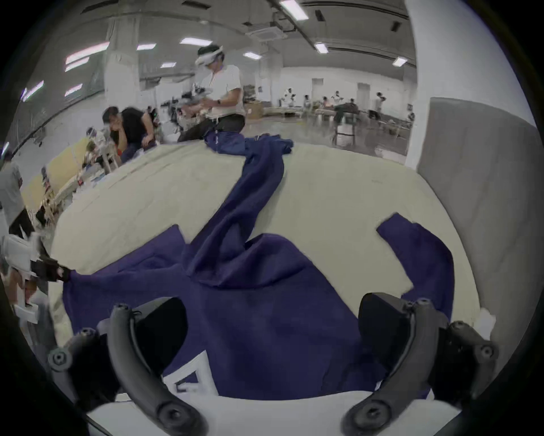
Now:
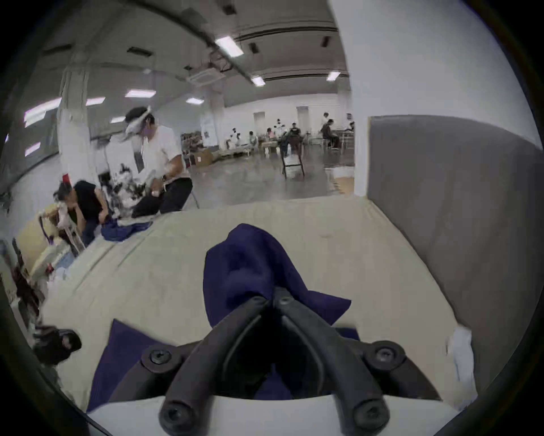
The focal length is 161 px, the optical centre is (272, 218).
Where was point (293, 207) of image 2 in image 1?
[347, 153]
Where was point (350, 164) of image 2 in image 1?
[400, 152]
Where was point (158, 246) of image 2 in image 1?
[204, 158]
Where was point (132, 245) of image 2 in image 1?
[176, 156]
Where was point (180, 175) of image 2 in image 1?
[236, 109]
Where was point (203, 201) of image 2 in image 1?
hidden
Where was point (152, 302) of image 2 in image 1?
[187, 195]
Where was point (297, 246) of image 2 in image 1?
[350, 177]
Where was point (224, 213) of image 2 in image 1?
hidden
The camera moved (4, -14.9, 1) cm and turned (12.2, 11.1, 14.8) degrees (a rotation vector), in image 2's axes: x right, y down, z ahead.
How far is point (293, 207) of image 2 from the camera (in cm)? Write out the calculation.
Same point in image 1: (347, 153)
Lens distortion: too large to triangulate
Estimated depth ≈ 70.8 cm
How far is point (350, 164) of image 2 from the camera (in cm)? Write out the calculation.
Same point in image 1: (400, 152)
Lens distortion: too large to triangulate
Estimated depth ≈ 332.4 cm
